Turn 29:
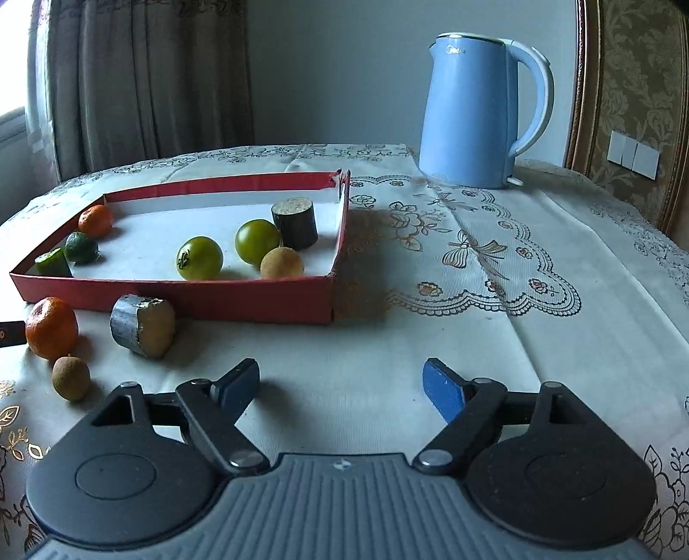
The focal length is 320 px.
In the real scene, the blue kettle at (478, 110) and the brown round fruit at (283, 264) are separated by 35.4 cm, point to point.
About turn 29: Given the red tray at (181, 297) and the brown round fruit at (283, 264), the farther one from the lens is the brown round fruit.
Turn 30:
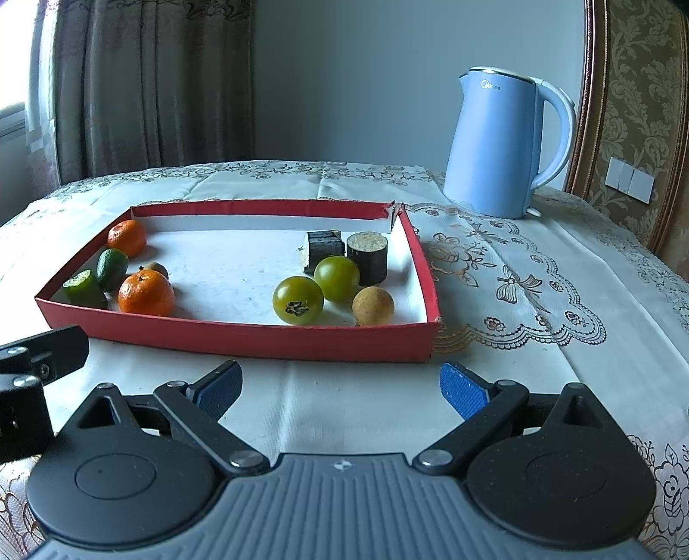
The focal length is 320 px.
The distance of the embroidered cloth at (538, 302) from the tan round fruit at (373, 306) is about 17.8 cm.
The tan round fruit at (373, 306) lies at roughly 21.3 cm from the camera.
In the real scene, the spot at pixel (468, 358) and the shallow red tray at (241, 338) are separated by 14.9 cm, point to point.
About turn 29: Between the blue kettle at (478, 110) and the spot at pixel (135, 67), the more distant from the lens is the spot at pixel (135, 67).
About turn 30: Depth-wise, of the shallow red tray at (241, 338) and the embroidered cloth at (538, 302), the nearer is the shallow red tray.
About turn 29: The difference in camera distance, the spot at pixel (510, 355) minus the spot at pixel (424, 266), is -7.7 cm.
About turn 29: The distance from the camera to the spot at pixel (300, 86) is 106.5 cm.
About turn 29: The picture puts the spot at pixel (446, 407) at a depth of 10.9 cm.
